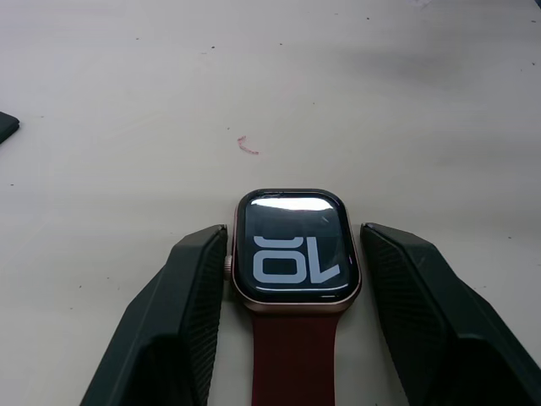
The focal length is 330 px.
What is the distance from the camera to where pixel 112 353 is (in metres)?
0.056

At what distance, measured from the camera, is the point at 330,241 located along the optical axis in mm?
95

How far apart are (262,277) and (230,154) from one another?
0.206 ft

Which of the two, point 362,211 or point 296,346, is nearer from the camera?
point 296,346

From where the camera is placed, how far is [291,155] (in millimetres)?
134

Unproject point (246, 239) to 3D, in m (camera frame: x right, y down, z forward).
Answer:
(-0.006, 0.010, 0.095)

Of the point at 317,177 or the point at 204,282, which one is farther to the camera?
the point at 317,177

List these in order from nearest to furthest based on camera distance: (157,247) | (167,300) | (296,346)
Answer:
(167,300) < (296,346) < (157,247)

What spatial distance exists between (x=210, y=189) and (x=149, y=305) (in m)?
0.066

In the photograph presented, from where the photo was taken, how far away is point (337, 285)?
0.086 metres

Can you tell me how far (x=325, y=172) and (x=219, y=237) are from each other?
0.186 feet

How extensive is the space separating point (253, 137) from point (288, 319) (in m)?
0.079

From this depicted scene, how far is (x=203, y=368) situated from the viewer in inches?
2.73

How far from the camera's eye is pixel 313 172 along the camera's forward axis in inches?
5.09

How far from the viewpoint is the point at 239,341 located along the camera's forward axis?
92 mm

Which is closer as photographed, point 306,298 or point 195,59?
point 306,298

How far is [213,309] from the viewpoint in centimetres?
8.0

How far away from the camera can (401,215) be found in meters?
0.119

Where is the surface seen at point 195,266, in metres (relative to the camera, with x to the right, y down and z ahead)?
(-0.015, 0.014, 0.071)

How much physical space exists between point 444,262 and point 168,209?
0.089 m

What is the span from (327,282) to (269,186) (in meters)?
0.050

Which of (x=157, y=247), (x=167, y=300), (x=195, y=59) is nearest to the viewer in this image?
(x=167, y=300)

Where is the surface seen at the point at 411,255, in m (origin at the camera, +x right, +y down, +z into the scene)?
(0.032, 0.011, 0.072)
